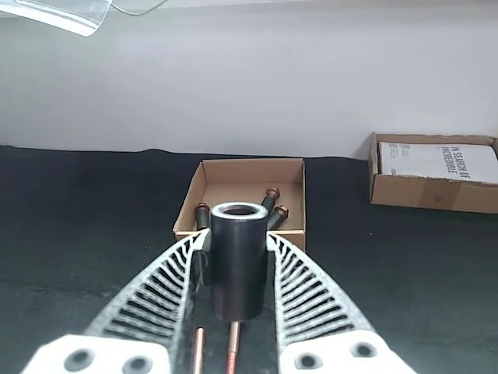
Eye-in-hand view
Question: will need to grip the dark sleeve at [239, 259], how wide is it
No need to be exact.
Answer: 0.02 m

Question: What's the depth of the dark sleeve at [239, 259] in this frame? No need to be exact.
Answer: 0.12 m

